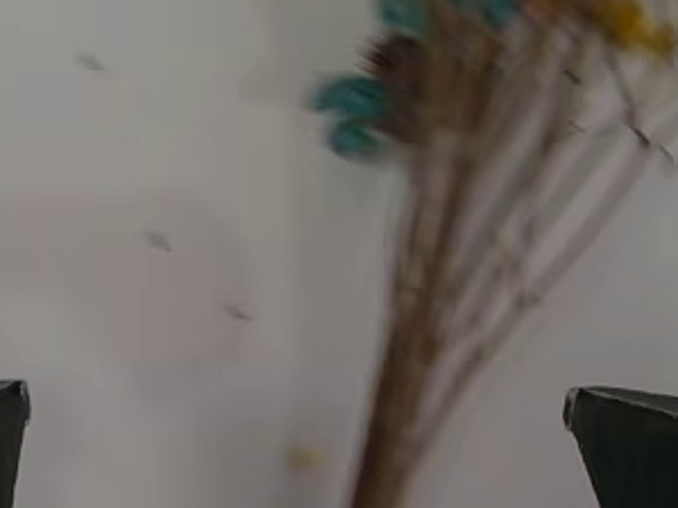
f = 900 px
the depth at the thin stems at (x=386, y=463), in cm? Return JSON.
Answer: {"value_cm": 19}
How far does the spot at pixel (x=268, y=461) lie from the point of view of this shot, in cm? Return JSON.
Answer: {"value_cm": 19}
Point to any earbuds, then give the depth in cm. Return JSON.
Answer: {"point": null, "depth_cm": null}
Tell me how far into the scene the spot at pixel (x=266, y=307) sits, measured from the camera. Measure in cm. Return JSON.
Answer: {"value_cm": 20}
